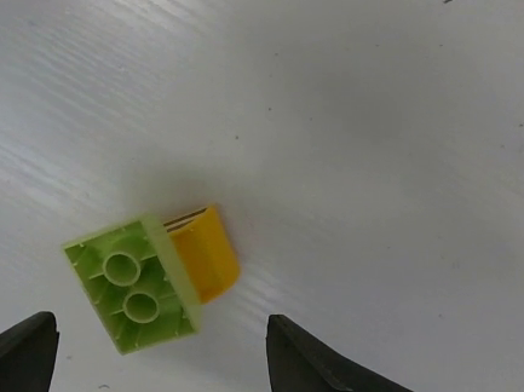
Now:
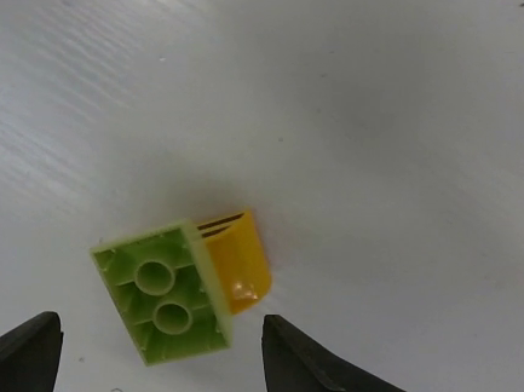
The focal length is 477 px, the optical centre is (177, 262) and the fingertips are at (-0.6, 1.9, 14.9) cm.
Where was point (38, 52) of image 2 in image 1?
[10, 69]
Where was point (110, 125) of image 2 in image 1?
[81, 132]
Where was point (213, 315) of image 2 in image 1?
[179, 302]
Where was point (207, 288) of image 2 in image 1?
[171, 277]
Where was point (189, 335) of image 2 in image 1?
[158, 323]
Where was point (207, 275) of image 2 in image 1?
[171, 265]
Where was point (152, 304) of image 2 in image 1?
[122, 295]
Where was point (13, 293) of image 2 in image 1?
[1, 295]
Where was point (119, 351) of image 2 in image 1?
[103, 344]
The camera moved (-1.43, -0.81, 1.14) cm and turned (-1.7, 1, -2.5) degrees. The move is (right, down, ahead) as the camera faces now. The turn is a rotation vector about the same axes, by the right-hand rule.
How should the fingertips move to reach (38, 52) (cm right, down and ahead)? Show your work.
Match in image 1: (10, 69)
Lens distortion: small
With the camera's turn undone = (10, 69) rotated by (1.7, -1, 2.5) degrees = (7, 44)
Shift in x = 7 - 38 = -31 px
Pixels from centre = 7 - 177 = -170 px
Depth = (focal length × move right - pixels from centre × move ahead) / shift = (477 × (-1.43) - (-170) × 1.14) / (-31) = (-682.11 - (-193.8)) / (-31) = -488.31 / (-31) = 15.8 cm
Right of the camera = (x - centre x) × depth / focal length = (38 - 177) × 15.8 / 477 = -4.6 cm
Down from the camera = (y - centre y) × depth / focal length = (52 - 262) × 15.8 / 477 = -7.0 cm
From the fingertips = (right, down, depth) - fingertips = (-4.6, -7.0, 15.8) - (-0.6, 1.9, 14.9) = (-4.0, -8.9, 0.9) cm
Would the fingertips close on that exact spot? no
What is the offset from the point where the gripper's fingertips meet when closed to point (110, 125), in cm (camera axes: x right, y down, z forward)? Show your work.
Match in image 1: (81, 132)
Lens distortion: small
With the camera's turn undone = (81, 132) rotated by (1.7, -1, 2.5) degrees = (78, 112)
Shift in x = 78 - 110 = -32 px
Pixels from centre = 78 - 177 = -99 px
Depth = (focal length × move right - pixels from centre × move ahead) / shift = (477 × (-1.43) - (-99) × 1.14) / (-32) = (-682.11 - (-112.86)) / (-32) = -569.25 / (-32) = 17.8 cm
Right of the camera = (x - centre x) × depth / focal length = (110 - 177) × 17.8 / 477 = -2.5 cm
Down from the camera = (y - centre y) × depth / focal length = (125 - 262) × 17.8 / 477 = -5.1 cm
From the fingertips = (right, down, depth) - fingertips = (-2.5, -5.1, 17.8) - (-0.6, 1.9, 14.9) = (-1.9, -7.0, 2.9) cm
Would the fingertips close on that exact spot? no
